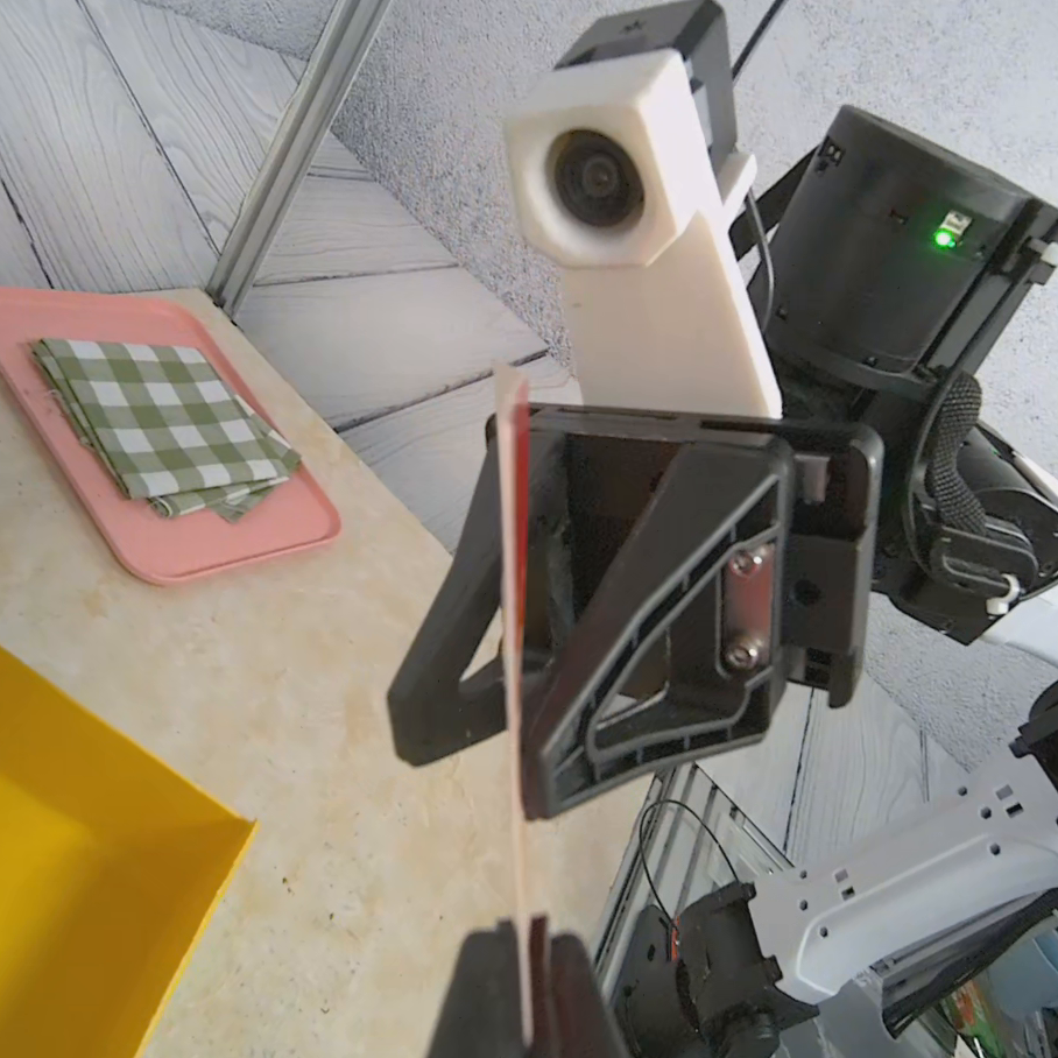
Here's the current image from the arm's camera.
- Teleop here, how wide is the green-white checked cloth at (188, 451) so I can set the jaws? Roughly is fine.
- approx. 20 centimetres
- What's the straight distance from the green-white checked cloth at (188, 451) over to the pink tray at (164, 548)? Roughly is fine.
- approx. 10 centimetres
